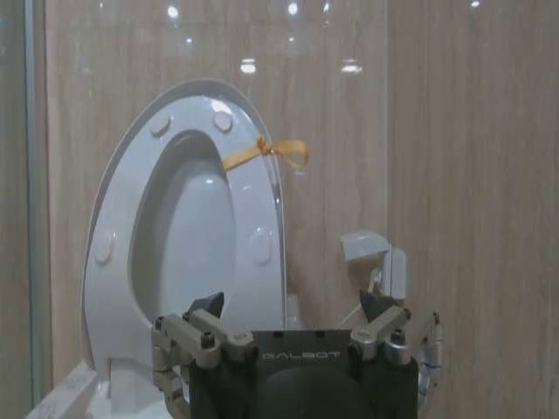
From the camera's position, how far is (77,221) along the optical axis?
0.843m

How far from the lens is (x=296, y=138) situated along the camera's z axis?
2.811 feet

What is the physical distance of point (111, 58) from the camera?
862 mm

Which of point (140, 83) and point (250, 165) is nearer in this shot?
point (250, 165)

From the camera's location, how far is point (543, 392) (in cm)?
29.3

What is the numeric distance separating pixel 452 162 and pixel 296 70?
1.703 feet

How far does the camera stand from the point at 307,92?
2.802 feet

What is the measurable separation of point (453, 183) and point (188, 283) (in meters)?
0.515

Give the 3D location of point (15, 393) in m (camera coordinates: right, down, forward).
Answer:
(-0.765, 0.373, 0.794)

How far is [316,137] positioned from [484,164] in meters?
0.511

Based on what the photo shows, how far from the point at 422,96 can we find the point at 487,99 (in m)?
0.228

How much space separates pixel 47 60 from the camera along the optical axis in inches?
34.14

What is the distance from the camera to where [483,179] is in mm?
398

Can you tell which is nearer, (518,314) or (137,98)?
(518,314)

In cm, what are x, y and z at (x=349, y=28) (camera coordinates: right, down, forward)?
(19.4, -42.4, 84.2)

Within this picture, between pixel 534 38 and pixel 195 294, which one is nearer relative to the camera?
pixel 534 38

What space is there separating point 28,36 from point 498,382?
4.069ft

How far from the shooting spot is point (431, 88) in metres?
0.565

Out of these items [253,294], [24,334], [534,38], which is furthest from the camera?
[24,334]

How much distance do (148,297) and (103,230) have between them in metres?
0.128

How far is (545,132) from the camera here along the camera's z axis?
0.973 ft

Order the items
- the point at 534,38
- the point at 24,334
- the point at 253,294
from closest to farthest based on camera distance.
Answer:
the point at 534,38
the point at 253,294
the point at 24,334

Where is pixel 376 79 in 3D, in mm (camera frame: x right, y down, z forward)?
(274, -308, 841)
